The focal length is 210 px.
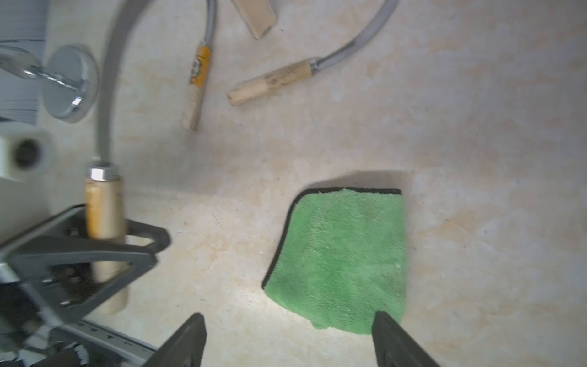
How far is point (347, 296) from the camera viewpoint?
0.221 metres

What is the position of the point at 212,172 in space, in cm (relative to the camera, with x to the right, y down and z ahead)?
(-13.1, -1.5, 34.1)

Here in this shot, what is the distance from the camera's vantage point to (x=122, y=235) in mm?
163

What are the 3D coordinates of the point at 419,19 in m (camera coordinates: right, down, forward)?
(0.151, -0.183, 0.269)

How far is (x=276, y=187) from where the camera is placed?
307 millimetres

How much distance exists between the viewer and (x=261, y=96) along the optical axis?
1.072 ft

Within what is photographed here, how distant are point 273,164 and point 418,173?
7.33 inches

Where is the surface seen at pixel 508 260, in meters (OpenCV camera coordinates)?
(0.225, 0.075, 0.220)

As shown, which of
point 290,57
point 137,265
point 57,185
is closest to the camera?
point 137,265

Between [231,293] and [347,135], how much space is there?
0.897ft

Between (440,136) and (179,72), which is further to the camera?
(179,72)

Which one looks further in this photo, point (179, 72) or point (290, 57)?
point (179, 72)

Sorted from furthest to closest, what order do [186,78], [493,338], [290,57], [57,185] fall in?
[57,185] > [186,78] > [290,57] > [493,338]

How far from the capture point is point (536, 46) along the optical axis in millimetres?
232

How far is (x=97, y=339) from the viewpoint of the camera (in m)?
0.371

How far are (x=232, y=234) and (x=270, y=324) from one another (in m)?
0.132

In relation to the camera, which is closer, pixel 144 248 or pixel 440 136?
pixel 144 248

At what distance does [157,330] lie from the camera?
34.9cm

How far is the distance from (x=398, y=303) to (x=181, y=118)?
1.327 ft

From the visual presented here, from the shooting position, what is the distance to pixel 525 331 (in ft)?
0.688

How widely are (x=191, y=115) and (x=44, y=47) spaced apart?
50.8 cm

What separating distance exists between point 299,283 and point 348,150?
16.6cm

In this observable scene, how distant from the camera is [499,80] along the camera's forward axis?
0.238 m
